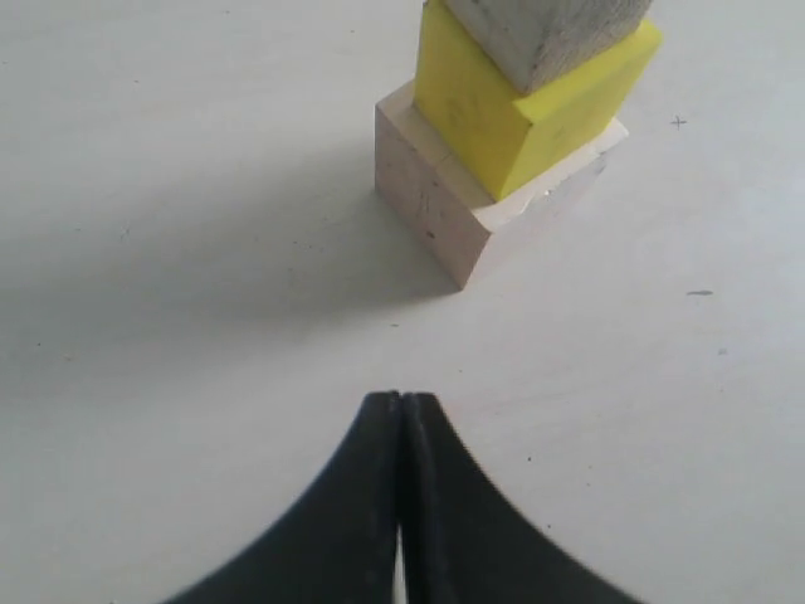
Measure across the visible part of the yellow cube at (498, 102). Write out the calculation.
Physical size: about 8.0 cm
Edge pixels: (414, 94), (614, 114)
Size in pixels = sqrt((614 - 414)^2 + (114 - 94)^2) = 201 px
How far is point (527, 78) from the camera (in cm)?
19.2
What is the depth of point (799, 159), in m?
0.36
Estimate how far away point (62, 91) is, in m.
0.35
